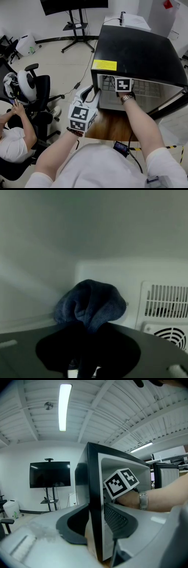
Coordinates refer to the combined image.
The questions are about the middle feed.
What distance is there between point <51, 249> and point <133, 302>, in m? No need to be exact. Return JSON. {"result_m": 0.14}
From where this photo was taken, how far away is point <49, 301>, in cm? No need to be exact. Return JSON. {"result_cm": 10}
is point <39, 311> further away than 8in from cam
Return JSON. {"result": false}
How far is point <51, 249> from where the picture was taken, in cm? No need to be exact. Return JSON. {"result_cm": 9}
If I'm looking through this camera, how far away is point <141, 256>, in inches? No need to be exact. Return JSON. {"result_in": 4}
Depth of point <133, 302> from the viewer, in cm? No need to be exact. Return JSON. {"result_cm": 11}
